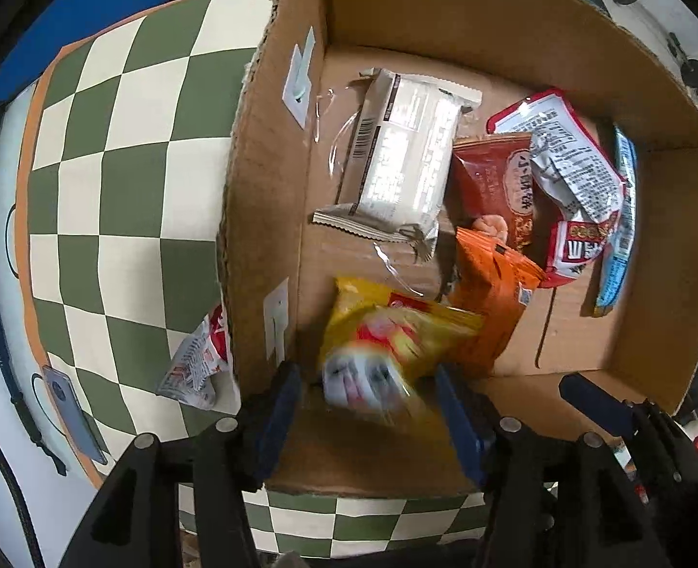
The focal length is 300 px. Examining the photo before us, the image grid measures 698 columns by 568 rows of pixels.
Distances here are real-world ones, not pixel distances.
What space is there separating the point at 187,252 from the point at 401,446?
7.48 inches

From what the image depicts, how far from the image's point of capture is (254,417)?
83 millimetres

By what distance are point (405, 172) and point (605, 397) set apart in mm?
166

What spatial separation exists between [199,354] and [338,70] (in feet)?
0.72

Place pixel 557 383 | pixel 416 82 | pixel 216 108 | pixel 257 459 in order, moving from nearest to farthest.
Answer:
pixel 257 459 < pixel 416 82 < pixel 216 108 < pixel 557 383

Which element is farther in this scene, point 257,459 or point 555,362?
point 555,362

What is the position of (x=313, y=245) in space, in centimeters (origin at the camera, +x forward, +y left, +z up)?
(18.6, 2.2, 2.4)

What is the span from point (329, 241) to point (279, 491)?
0.471 ft

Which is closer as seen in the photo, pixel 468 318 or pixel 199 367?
pixel 468 318

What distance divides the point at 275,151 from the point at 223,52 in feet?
0.48

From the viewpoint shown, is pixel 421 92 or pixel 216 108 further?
pixel 216 108

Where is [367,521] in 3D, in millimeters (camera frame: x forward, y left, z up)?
(273, -17, -284)

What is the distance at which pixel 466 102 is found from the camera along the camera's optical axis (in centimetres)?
14.8

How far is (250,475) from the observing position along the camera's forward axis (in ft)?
0.20

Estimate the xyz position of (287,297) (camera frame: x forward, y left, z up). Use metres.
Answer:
(0.164, 0.034, -0.008)

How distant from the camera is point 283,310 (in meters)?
0.16

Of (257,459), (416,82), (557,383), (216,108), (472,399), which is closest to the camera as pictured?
(257,459)

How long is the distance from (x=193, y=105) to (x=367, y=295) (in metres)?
0.19

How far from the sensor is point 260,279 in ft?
0.38

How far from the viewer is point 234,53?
0.16 meters

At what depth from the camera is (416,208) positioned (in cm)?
15.2

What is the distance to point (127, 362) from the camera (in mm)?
217

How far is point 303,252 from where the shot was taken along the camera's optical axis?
18.4 centimetres
